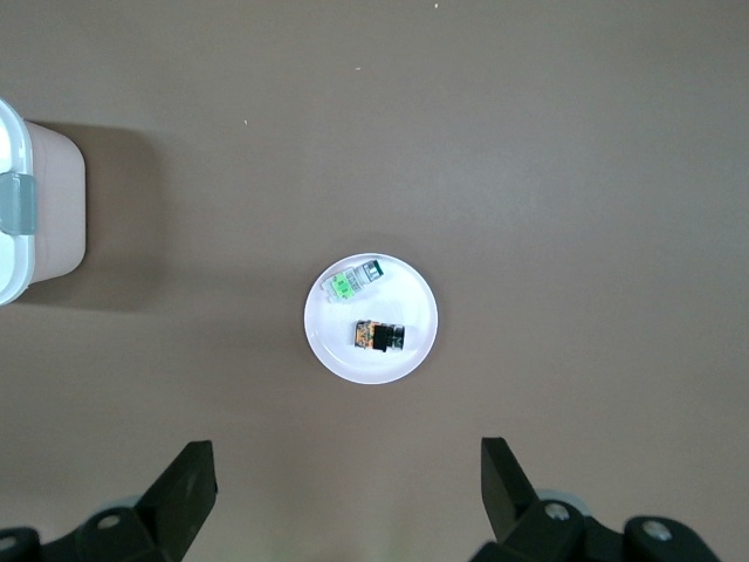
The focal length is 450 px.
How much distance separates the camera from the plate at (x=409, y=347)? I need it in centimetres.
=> 64.1 cm
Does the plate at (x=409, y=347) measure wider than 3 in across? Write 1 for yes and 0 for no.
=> 1
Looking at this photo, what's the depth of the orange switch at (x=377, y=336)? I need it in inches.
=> 24.3 in
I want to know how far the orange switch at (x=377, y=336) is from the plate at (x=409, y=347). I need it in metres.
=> 0.054 m
